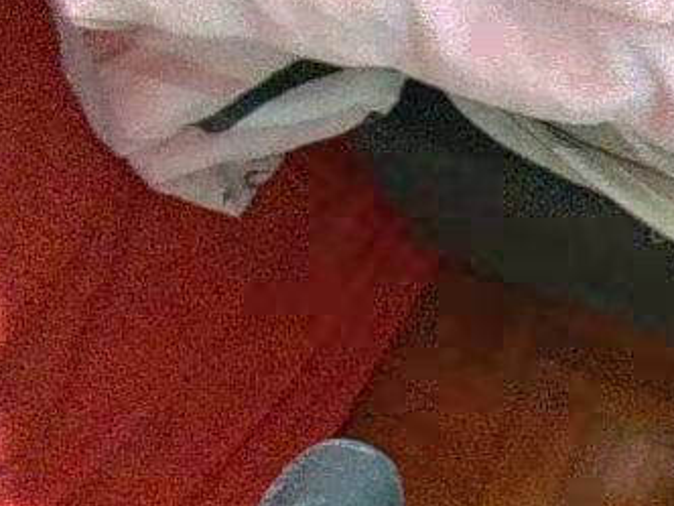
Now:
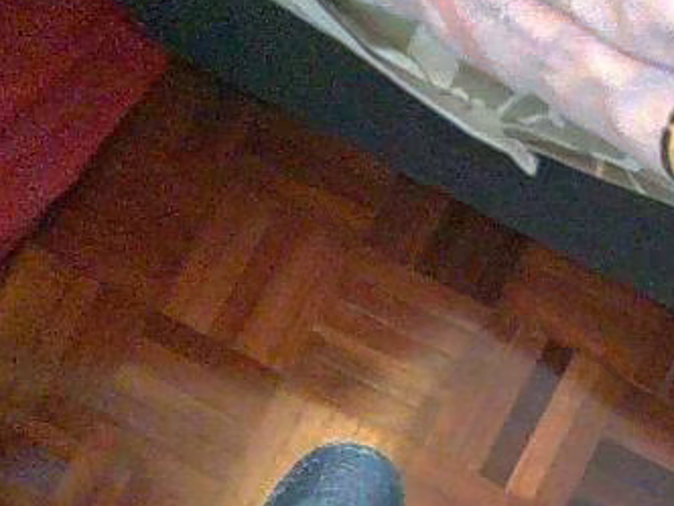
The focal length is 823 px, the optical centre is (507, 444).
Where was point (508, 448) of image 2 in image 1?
out of view
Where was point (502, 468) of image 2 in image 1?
out of view
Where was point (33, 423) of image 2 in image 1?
out of view
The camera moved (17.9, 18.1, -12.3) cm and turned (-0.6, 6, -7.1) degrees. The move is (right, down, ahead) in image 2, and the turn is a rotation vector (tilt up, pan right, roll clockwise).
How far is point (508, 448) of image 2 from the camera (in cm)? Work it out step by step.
Same point in image 1: out of view, so can't triangulate
Estimated depth: about 68.9 cm
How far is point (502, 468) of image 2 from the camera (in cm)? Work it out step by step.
Same point in image 1: out of view, so can't triangulate
Estimated depth: about 68.7 cm
